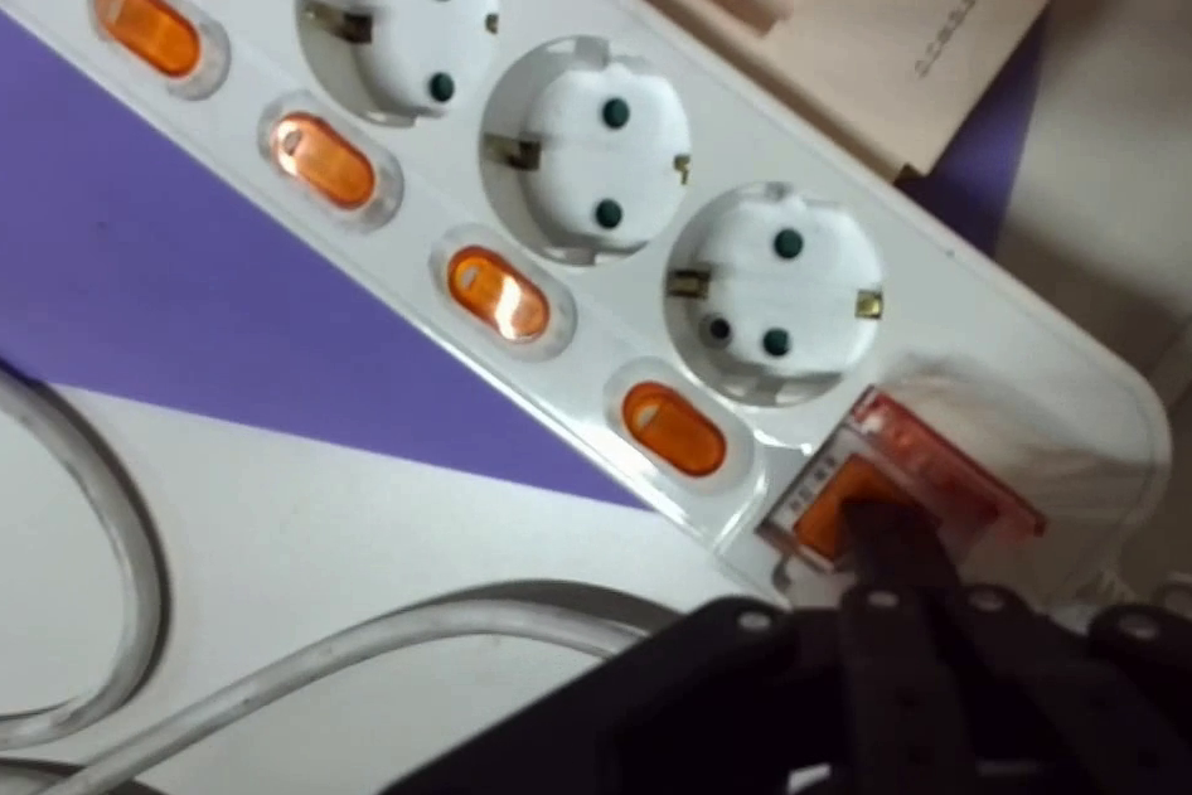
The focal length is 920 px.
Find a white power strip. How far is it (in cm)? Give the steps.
Position in the image: (514, 153)
Edges: (480, 374), (720, 59)
Span in the image = sqrt((720 - 480)^2 + (374 - 59)^2) = 396 px
True span ≈ 7.3 cm
Distance = focal length * true span / span in the image = 920 * 7.3 / 396 = 17.0 cm
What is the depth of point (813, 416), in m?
0.169
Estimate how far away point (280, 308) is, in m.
0.226
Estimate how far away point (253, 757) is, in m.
0.256
